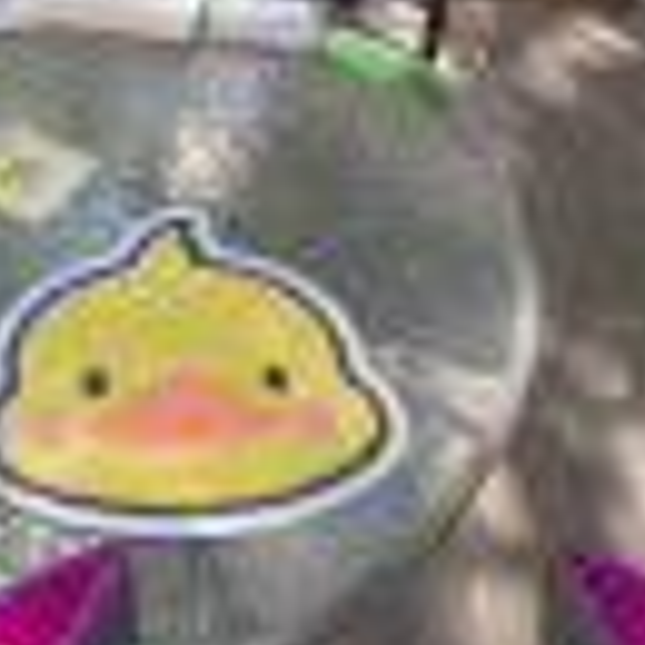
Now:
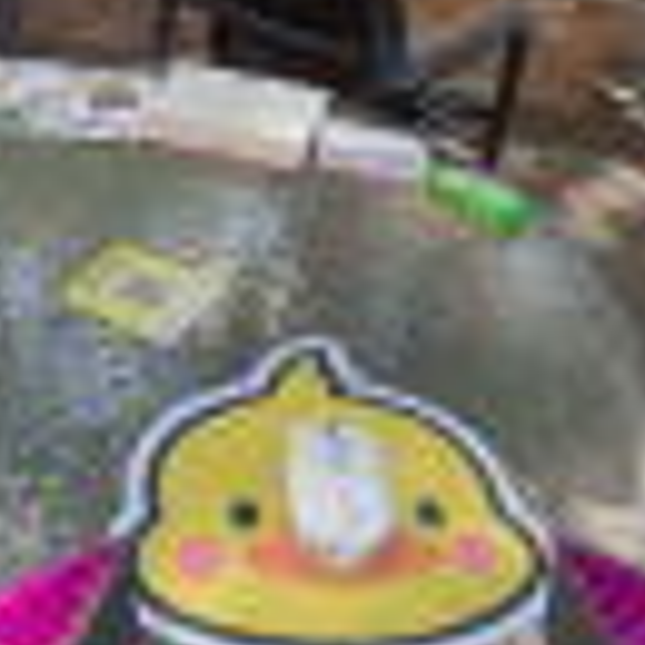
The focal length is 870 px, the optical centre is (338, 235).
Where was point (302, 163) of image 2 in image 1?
[193, 35]
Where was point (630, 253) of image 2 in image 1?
[590, 105]
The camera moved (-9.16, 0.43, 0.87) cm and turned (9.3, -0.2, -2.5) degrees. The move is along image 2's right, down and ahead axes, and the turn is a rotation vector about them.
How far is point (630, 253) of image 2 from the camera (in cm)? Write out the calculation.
Match in image 1: (590, 105)
Lens distortion: too large to triangulate
Depth by eye ~ 221.1 cm
